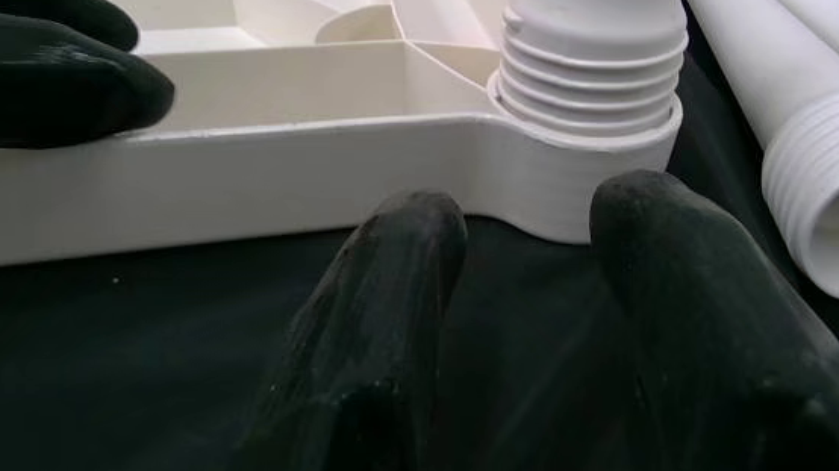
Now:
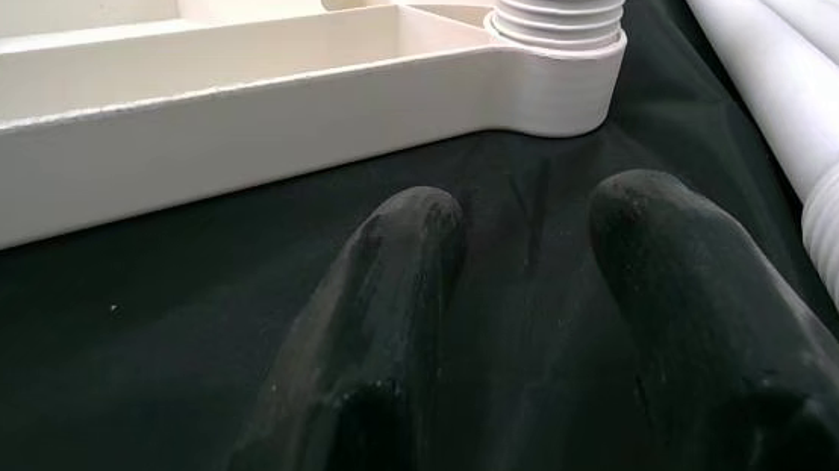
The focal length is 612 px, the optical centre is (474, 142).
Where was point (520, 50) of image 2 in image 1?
moved
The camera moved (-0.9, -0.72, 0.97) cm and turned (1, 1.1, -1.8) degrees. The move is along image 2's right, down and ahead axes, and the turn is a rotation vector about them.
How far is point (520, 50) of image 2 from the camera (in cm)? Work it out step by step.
Match in image 1: it moved, so can't triangulate
Estimated depth ~ 19.3 cm
